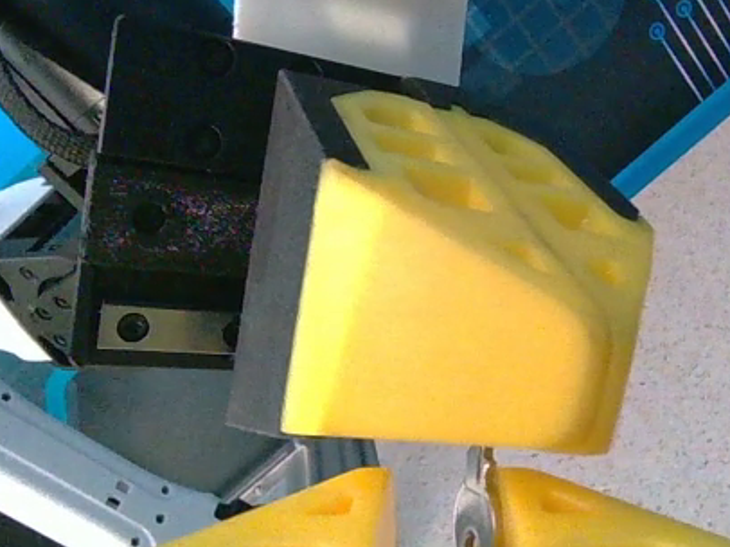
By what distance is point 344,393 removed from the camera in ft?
0.267

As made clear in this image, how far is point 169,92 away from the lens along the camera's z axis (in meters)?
0.125

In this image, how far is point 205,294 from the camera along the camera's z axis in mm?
148

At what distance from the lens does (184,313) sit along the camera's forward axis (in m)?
0.146

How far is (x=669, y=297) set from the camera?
1.797 ft

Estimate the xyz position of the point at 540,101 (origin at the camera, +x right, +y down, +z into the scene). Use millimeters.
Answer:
(186, -182, 725)

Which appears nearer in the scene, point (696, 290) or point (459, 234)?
point (459, 234)

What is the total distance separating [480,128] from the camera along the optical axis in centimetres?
11.5

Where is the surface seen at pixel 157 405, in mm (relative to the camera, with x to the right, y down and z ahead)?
(-224, 143, 798)

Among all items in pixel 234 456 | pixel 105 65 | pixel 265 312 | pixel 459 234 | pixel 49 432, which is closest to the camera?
pixel 459 234

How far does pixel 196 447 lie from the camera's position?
0.822 metres

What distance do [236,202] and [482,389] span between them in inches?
2.99

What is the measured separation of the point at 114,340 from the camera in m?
0.144

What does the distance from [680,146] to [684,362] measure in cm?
31.2

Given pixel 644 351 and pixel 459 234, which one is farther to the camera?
pixel 644 351

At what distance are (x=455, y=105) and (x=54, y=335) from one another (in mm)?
200

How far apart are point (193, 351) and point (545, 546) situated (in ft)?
0.316
